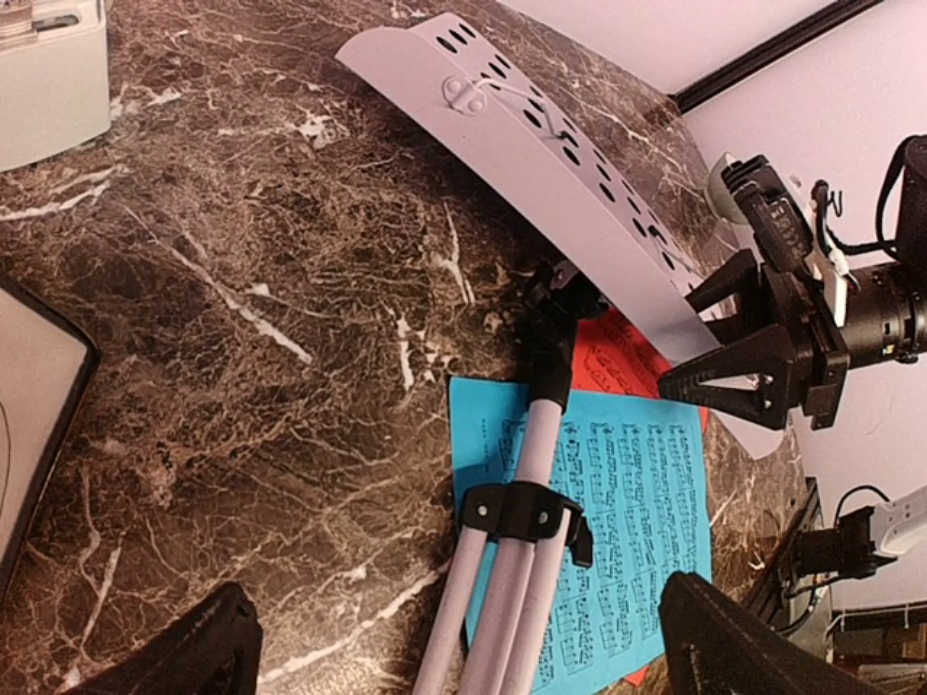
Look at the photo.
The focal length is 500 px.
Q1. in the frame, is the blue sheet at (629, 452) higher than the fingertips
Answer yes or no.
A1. Yes.

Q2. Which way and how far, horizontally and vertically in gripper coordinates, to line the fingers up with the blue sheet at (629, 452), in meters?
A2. Move 0.130 m right and 0.127 m down.

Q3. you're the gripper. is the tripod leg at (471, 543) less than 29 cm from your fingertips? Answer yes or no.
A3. Yes

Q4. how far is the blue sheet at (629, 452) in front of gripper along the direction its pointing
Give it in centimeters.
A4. Approximately 22.9 cm.

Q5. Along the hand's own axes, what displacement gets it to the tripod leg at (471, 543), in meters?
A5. Move the gripper 0.007 m right, 0.094 m down and 0.110 m forward.

